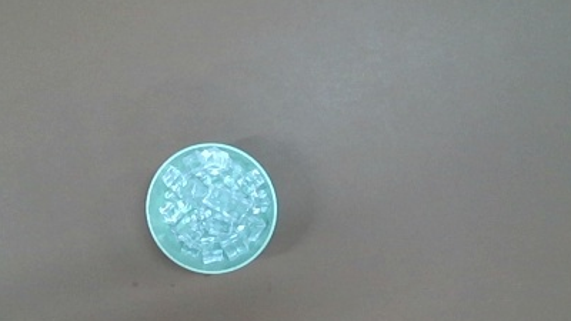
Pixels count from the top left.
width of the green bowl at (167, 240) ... 13.5 cm
